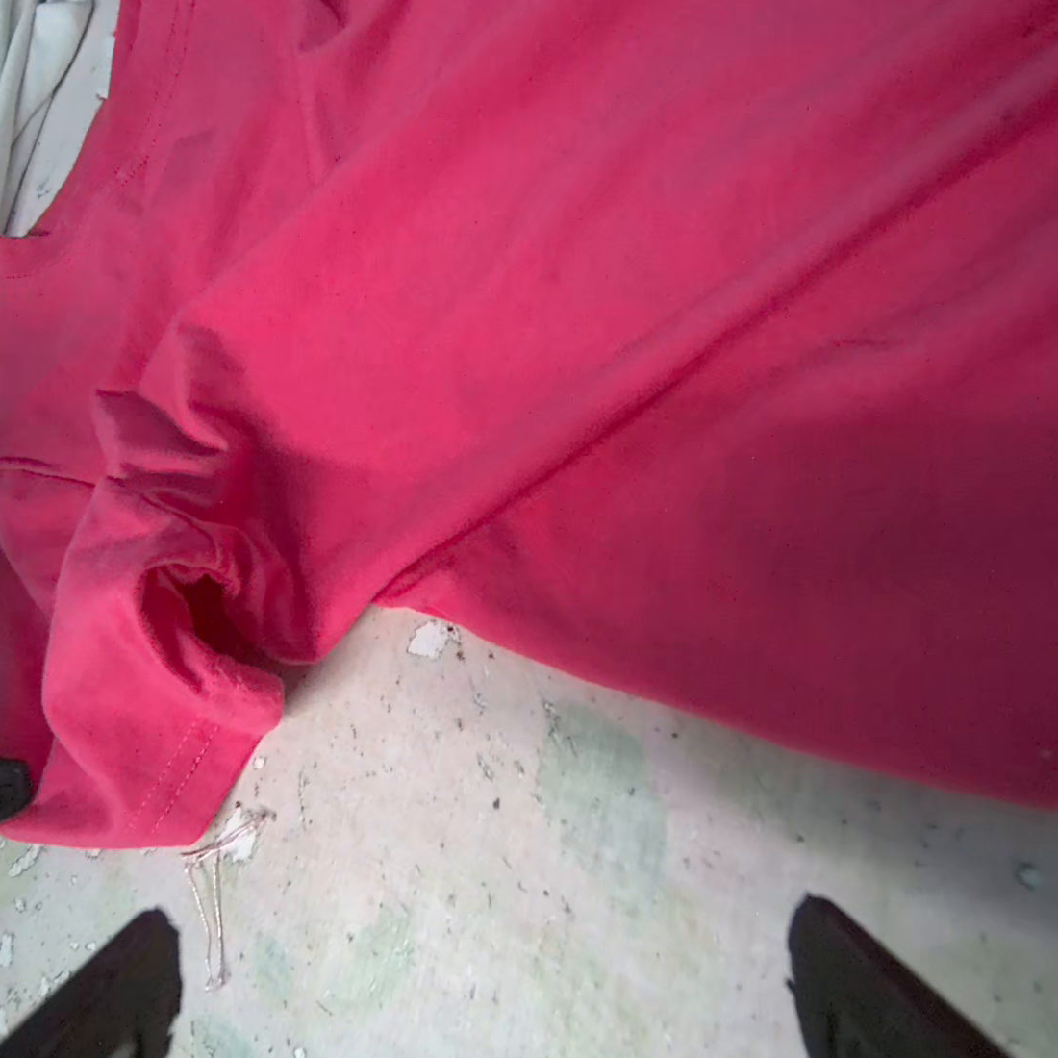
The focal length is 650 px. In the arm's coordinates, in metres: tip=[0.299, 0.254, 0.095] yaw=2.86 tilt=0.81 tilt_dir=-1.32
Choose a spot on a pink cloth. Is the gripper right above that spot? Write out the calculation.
Pink cloth: at (789, 338)
Spot straight below the gripper: (614, 836)
Error right in the picture ≈ 0.051 m
Error up in the picture ≈ 0.113 m
Picture right, in the arm's axes = (cos(yaw), sin(yaw)) = (cos(2.86), sin(2.86)) = (-0.961, 0.278)
Picture up, in the arm's axes = (-sin(yaw), cos(yaw)) = (-0.278, -0.961)
Move = error right × picture right + error up × picture up = 0.051 × (-0.961, 0.278) + 0.113 × (-0.278, -0.961) = (-0.080, -0.094) m
Target = tip + move = (0.299, 0.254) + (-0.080, -0.094) = (0.219, 0.160) m
Distance to move = √((-0.080)² + (-0.094)²) = 0.123 m
Lined up (within 0.02 m)? 0.123 ≥ 0.02, so no
